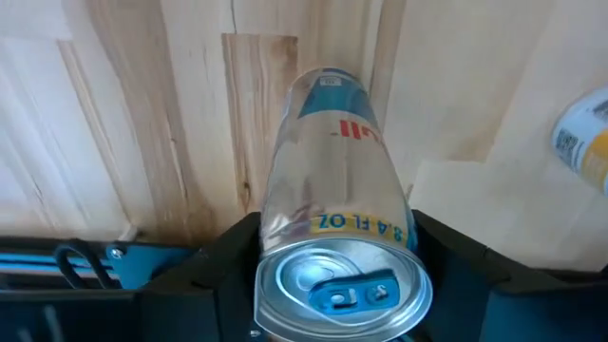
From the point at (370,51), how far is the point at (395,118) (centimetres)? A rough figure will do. 5 centimetres
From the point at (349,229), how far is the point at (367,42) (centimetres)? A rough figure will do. 13 centimetres
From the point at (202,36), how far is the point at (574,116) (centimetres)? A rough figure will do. 22 centimetres
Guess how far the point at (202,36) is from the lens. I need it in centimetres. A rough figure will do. 18 centimetres
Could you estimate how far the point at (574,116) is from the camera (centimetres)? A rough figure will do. 18 centimetres
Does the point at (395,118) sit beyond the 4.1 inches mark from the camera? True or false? True
